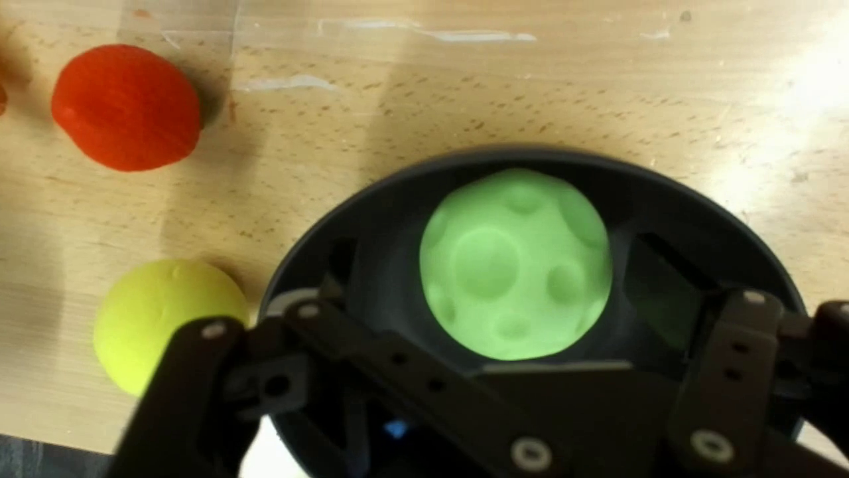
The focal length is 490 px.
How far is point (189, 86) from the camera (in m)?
0.17
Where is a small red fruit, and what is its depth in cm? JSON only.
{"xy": [125, 109], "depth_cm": 15.1}
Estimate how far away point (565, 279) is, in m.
0.14
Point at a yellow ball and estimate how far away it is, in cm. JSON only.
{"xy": [159, 305], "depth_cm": 18.7}
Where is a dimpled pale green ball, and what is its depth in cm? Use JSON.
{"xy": [516, 266], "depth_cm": 14.4}
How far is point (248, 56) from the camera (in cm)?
18.5
